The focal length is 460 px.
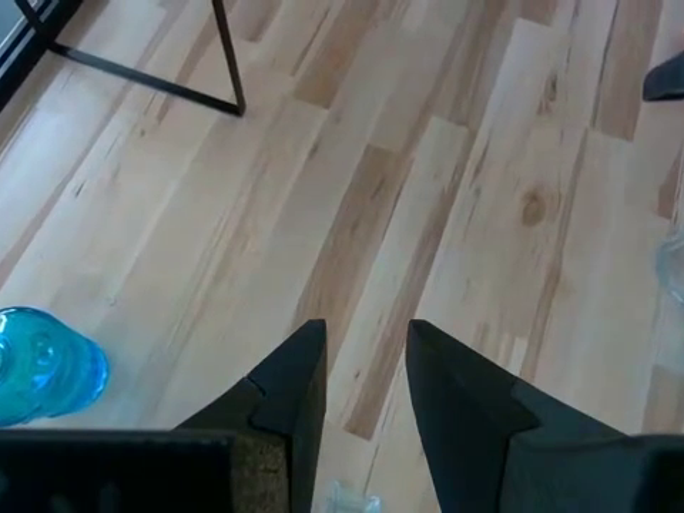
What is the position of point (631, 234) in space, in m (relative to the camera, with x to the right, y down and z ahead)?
(0.242, -0.018, 0.388)

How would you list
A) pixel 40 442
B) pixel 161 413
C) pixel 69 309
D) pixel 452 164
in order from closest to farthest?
pixel 40 442 → pixel 161 413 → pixel 69 309 → pixel 452 164

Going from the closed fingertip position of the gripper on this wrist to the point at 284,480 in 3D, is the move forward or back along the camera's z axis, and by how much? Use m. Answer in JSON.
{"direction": "back", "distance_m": 0.058}

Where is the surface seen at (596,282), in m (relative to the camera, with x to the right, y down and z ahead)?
(0.204, 0.021, 0.374)

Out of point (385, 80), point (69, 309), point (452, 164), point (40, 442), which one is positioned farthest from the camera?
point (385, 80)

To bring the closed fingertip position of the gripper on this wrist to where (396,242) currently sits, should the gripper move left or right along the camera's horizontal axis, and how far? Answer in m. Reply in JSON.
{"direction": "right", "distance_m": 0.037}

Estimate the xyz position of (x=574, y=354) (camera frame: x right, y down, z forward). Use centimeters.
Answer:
(17.8, 7.5, 35.4)

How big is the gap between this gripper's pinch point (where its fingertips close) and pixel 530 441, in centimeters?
5.6

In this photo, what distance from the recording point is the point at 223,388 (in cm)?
33.7

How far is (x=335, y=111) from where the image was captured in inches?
16.47

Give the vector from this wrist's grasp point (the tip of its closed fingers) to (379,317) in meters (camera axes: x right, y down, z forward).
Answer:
(0.022, 0.027, 0.249)

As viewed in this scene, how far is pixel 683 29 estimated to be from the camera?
1.522 ft

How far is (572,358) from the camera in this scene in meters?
0.353

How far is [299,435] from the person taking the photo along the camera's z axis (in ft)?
0.205

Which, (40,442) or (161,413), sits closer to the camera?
(40,442)

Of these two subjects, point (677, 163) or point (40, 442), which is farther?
point (677, 163)

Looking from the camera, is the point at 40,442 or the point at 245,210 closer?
the point at 40,442

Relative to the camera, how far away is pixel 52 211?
377 mm

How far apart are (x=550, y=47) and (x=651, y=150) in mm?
135

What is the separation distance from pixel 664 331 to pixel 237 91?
392mm

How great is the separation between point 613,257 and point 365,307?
209mm

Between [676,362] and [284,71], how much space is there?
1.337 feet

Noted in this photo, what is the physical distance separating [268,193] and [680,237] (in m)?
0.335

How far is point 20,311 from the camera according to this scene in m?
0.271

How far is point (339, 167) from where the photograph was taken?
40.0 cm

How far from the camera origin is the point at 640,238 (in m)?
0.388

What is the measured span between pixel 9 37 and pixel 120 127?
139 millimetres
